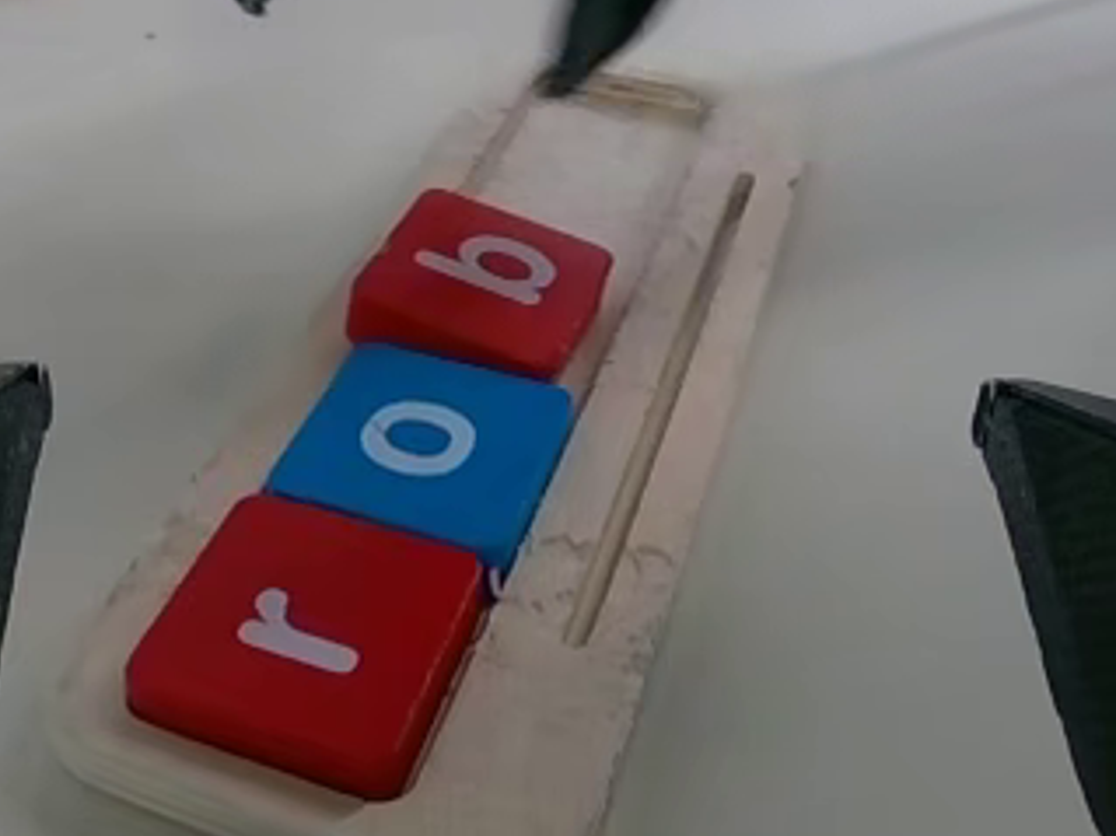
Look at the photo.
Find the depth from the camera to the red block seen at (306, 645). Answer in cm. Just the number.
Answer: 16.4
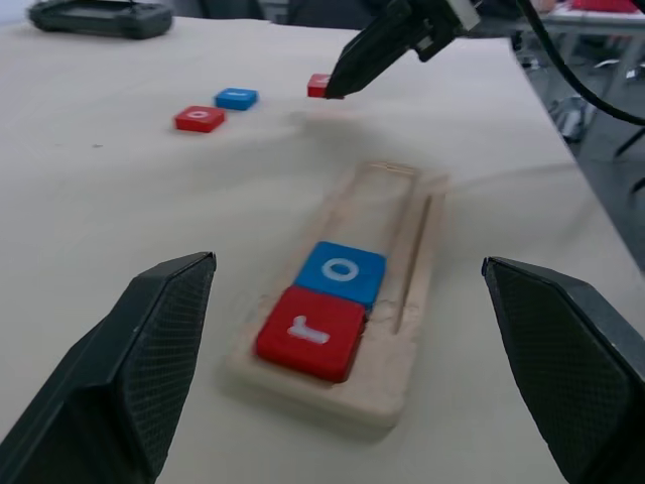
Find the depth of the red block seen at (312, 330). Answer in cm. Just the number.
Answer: 15.4
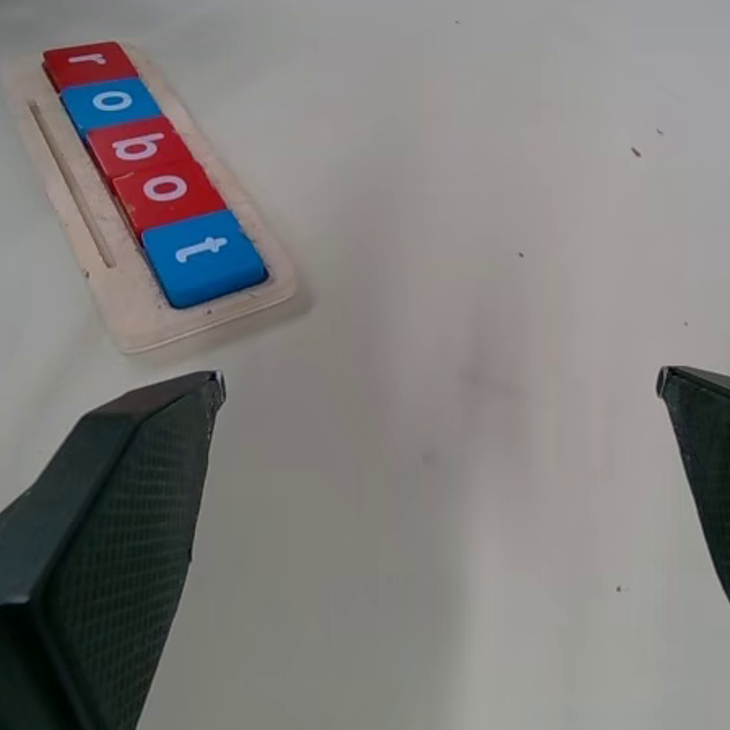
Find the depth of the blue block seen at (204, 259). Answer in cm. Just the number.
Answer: 19.7
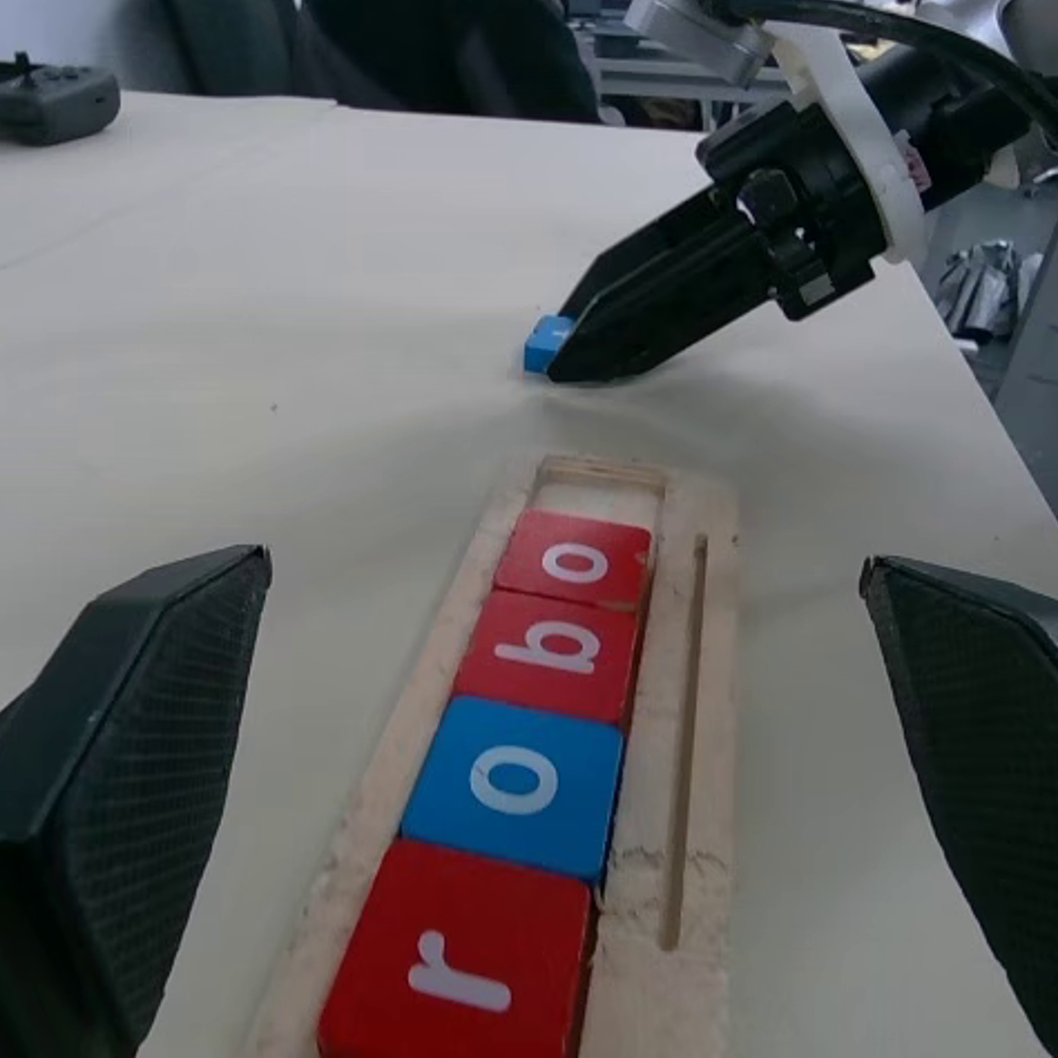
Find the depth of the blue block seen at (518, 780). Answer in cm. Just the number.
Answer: 16.0
